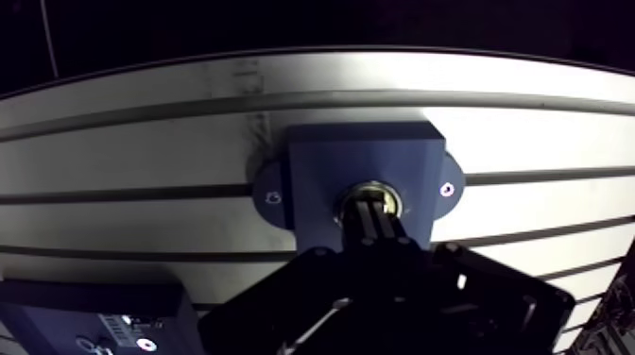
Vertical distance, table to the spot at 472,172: 0.00 m.
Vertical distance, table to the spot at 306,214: 0.03 m.
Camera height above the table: 0.18 m.
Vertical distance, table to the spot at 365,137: 0.02 m.
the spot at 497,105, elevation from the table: 0.00 m.
